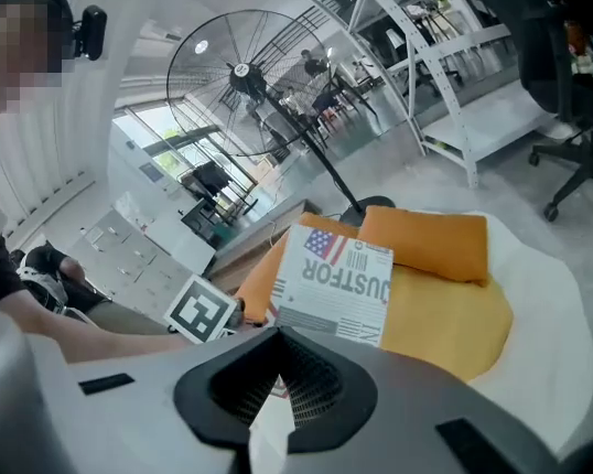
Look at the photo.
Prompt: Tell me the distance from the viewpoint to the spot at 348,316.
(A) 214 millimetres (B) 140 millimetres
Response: (A) 214 millimetres

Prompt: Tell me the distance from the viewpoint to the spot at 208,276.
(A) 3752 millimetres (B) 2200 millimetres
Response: (B) 2200 millimetres

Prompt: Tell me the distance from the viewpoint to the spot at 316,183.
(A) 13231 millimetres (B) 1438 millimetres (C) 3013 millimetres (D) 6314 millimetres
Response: (B) 1438 millimetres

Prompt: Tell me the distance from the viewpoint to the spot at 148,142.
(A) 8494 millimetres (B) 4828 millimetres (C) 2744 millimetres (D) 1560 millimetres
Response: (C) 2744 millimetres

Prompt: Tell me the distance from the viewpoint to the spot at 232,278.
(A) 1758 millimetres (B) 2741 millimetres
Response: (A) 1758 millimetres

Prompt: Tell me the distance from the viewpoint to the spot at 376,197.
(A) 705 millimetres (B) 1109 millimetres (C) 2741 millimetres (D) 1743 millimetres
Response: (B) 1109 millimetres

